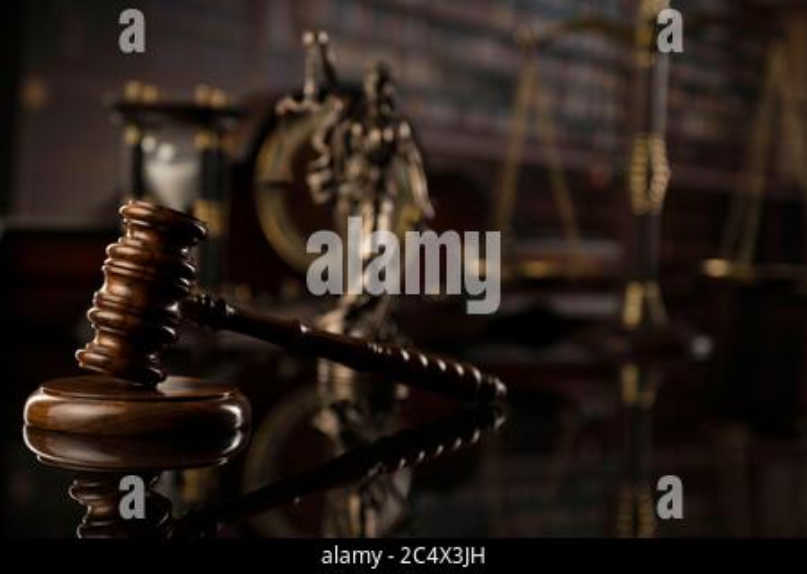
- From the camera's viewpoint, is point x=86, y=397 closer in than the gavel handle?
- yes
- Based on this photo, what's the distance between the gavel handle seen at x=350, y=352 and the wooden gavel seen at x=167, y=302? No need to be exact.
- 0.13 m
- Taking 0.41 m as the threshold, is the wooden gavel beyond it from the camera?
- yes
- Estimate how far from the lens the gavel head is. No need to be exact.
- 0.86 m
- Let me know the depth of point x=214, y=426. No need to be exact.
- 0.87 m
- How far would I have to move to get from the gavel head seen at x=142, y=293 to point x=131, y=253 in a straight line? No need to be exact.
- 0.02 m
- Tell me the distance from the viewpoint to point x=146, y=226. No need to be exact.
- 0.86 m
